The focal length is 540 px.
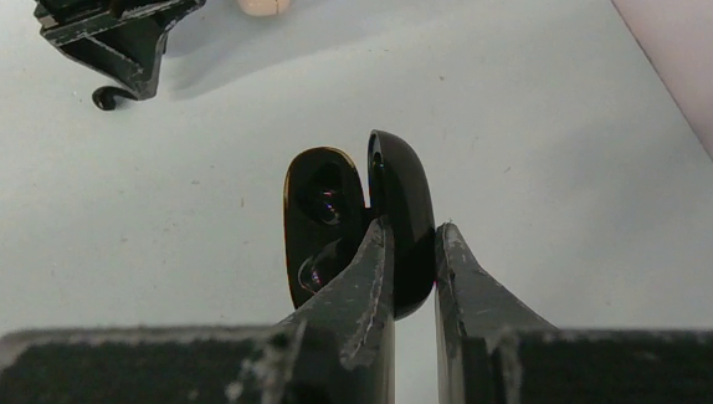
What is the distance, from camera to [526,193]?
1.580 ft

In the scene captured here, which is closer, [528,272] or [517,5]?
[528,272]

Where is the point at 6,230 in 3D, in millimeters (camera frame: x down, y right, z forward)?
(18, -233, 389)

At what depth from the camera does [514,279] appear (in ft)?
1.504

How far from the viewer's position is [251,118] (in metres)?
0.443

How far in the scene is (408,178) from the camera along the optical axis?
14.8 cm

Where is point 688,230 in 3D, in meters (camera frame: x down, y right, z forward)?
(0.030, 0.341, 0.512)

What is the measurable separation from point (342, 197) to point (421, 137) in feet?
1.061

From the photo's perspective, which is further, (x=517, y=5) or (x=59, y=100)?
(x=517, y=5)

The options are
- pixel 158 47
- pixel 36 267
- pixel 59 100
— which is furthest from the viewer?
pixel 59 100

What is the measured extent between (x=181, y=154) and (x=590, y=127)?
0.383m

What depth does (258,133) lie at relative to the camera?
0.442m

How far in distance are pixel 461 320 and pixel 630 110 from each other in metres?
0.543

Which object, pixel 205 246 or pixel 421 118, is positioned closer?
pixel 205 246

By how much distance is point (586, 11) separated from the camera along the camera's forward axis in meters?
0.553

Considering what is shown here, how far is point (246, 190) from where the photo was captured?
428mm

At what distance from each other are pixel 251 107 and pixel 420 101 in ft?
0.486

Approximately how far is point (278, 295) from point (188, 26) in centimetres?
23.2

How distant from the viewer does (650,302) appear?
1.581ft

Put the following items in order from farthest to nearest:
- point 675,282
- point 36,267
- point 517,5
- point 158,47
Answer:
point 517,5 > point 675,282 > point 36,267 > point 158,47

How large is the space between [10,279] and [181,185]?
12.1cm

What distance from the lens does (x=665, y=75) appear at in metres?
0.552

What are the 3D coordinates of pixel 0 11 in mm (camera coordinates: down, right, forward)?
(-143, -264, 422)
